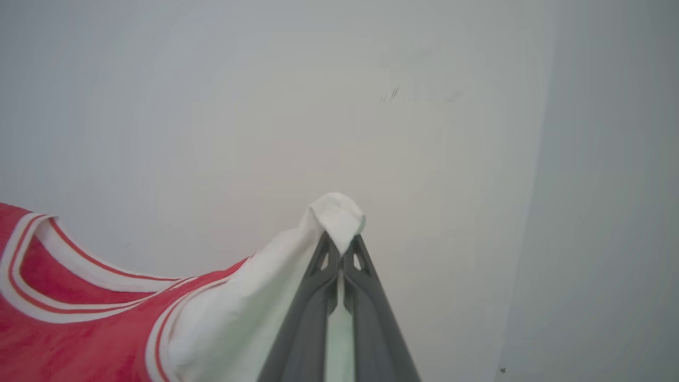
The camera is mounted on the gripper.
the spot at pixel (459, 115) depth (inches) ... 17
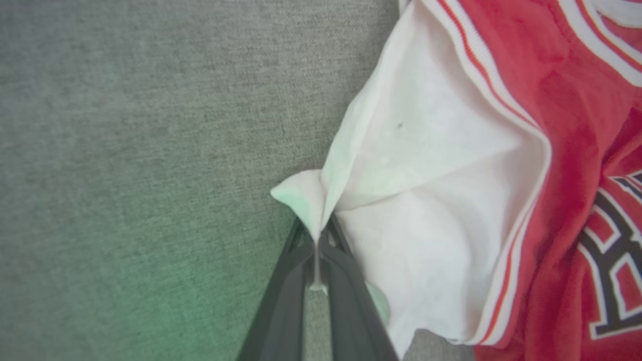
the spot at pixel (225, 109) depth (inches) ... 3
